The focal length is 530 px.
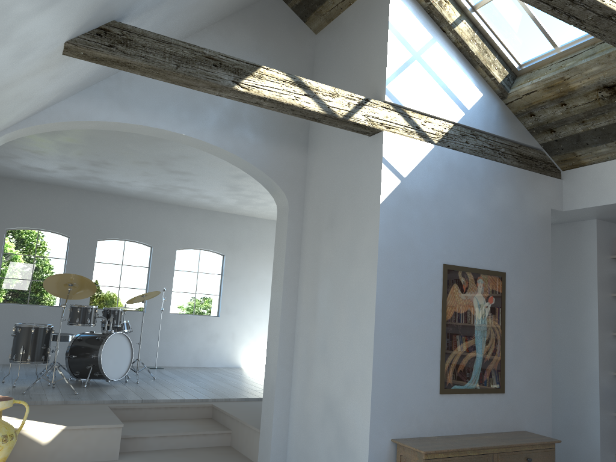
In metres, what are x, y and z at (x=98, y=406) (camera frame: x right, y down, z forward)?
(-2.24, 1.88, 5.71)

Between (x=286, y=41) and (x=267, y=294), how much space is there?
6162mm

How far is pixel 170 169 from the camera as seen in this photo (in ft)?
24.2

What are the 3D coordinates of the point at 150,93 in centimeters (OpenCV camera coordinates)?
(-138, -121, 468)

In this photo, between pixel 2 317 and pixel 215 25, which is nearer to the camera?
pixel 215 25

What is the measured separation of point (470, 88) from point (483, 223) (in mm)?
1229

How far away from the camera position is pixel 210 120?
492 centimetres

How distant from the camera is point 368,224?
4.28 metres

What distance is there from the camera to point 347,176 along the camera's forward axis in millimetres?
4666

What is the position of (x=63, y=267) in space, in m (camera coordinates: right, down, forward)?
(-4.12, 0.61, 9.00)

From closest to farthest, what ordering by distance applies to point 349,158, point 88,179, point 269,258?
point 349,158 → point 88,179 → point 269,258

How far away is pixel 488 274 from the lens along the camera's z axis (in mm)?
4666

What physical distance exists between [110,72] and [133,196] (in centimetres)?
526

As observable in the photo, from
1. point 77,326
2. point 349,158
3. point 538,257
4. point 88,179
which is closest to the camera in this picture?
point 349,158

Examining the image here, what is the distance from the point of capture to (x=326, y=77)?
17.3 feet

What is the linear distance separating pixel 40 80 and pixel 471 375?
13.0 feet

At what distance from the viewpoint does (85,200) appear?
30.1ft

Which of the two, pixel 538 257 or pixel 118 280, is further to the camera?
pixel 118 280

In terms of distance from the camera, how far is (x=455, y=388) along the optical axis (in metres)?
4.34

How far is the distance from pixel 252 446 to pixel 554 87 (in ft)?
14.1

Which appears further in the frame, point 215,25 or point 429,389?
point 215,25

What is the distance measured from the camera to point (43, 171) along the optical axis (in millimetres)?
7996

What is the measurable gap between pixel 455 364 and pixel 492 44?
287 cm
